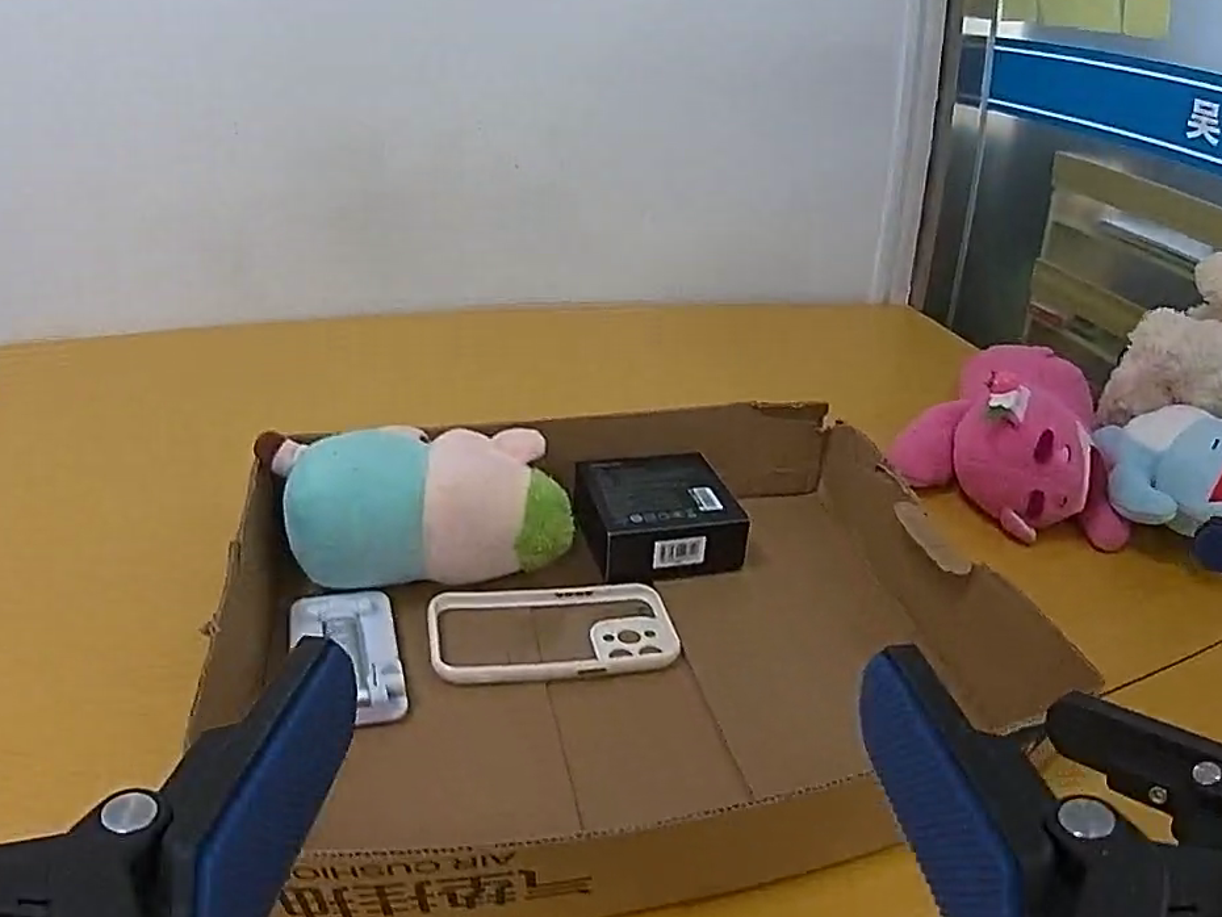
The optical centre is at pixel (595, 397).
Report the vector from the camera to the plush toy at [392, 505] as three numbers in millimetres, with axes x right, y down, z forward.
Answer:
-128, 47, 472
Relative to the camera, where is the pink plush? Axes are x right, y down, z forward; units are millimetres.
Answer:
328, 10, 594
